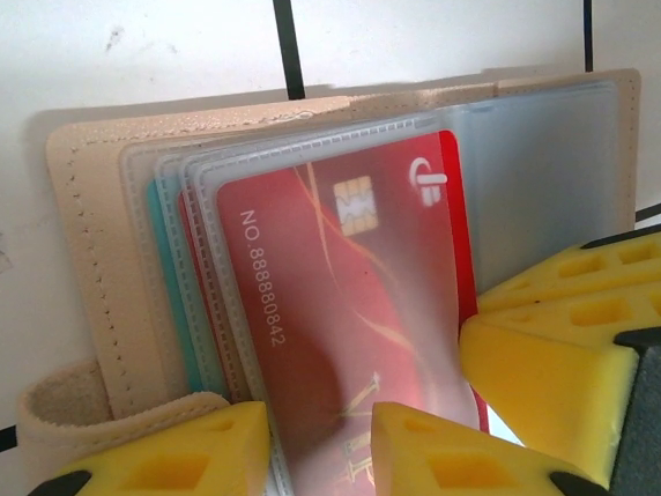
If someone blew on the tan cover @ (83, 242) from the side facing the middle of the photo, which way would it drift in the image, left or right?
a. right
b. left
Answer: b. left
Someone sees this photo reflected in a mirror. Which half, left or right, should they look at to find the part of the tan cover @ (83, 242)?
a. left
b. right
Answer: b. right
